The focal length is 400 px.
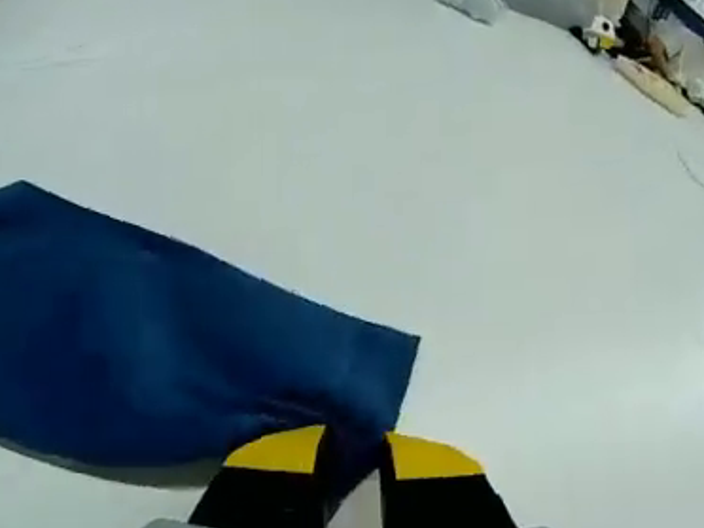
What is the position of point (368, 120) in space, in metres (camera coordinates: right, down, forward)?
(0.011, -0.091, 0.242)

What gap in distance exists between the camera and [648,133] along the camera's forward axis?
0.418 m

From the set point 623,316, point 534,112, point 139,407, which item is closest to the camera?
point 139,407

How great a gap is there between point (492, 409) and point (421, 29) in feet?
1.369

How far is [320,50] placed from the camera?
30.0cm

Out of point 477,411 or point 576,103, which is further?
point 576,103

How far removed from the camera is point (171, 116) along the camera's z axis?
20.5 centimetres

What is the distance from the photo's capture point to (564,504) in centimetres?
11.9

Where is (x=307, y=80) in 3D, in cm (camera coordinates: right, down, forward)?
(-3.1, -12.9, 25.9)

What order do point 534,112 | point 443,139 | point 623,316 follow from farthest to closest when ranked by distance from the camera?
point 534,112 → point 443,139 → point 623,316

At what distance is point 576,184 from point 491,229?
116mm

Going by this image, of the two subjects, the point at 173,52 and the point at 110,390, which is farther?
the point at 173,52

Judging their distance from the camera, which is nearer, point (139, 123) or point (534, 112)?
point (139, 123)

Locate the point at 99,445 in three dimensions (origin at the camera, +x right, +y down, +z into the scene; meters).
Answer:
(-0.079, 0.058, 0.098)

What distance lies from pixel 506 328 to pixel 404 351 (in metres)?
0.055

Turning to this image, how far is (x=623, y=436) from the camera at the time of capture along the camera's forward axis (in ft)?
0.462

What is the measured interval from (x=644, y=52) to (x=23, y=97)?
1.089 meters

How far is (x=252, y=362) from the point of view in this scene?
124 millimetres

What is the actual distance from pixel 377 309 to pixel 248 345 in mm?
54

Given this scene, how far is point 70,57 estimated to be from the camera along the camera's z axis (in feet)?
0.764

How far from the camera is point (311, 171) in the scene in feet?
0.654

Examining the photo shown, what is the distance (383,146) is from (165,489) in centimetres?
20.3

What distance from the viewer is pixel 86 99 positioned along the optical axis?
0.663 ft
